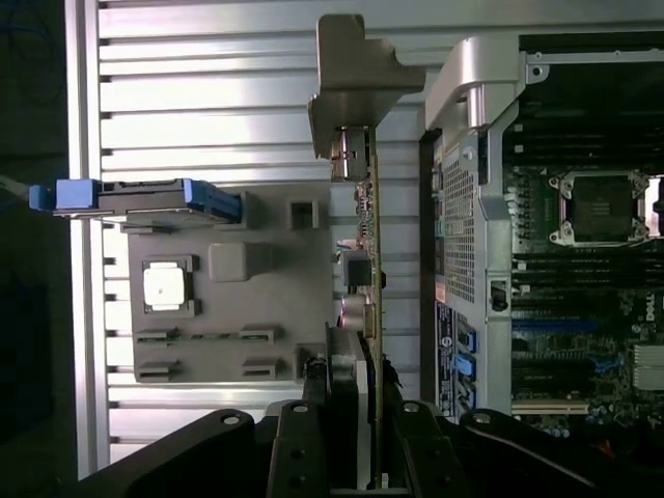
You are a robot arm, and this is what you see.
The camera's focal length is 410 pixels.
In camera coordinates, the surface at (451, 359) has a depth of 42 centimeters.
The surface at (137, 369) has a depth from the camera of 42 centimeters.
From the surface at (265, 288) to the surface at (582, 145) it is 35 centimeters.
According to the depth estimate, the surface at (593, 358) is 41 centimeters from the camera.
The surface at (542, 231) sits 41 centimeters from the camera.
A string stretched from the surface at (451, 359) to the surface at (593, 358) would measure 14 centimeters.
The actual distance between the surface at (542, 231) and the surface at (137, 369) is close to 44 centimeters.
